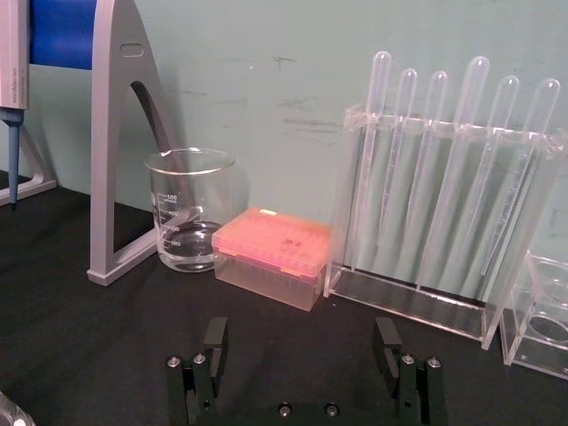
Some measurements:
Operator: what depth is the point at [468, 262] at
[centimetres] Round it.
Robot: I'd estimate 36 centimetres.
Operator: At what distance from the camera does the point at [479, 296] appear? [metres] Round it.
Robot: About 0.37 metres.
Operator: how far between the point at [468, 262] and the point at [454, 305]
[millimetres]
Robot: About 45 millimetres, straight-line.
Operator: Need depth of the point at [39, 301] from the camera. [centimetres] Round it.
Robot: Somewhere near 34 centimetres.
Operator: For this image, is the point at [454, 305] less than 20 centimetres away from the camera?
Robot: no
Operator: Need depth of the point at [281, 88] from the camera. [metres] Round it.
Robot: Looks like 0.38 metres.
